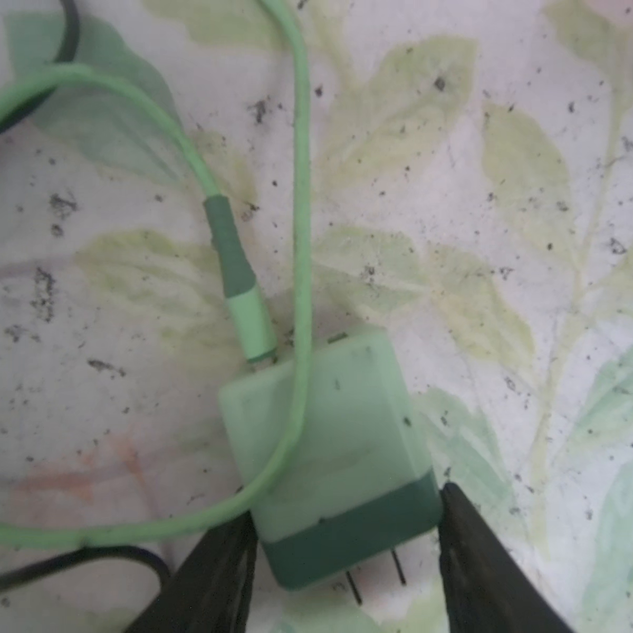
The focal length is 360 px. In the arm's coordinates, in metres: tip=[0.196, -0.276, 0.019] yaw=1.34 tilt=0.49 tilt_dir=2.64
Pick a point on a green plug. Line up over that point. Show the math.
Green plug: at (327, 455)
Spot straight below the gripper: (346, 509)
Error right in the picture: about -0.006 m
Error up in the picture: about 0.021 m
Picture right, in the arm's axes = (cos(yaw), sin(yaw)) = (cos(1.34), sin(1.34)) = (0.229, 0.973)
Picture up, in the arm's axes = (-sin(yaw), cos(yaw)) = (-0.973, 0.229)
Move = error right * picture right + error up * picture up = -0.006 * (0.229, 0.973) + 0.021 * (-0.973, 0.229) = (-0.022, -0.001) m
New position = tip + move = (0.196, -0.276) + (-0.022, -0.001) = (0.174, -0.277) m
Distance to move = sqrt((-0.022)^2 + (-0.001)^2) = 0.022 m
Already lined up (within 0.02 m)? 0.022 >= 0.02, so no
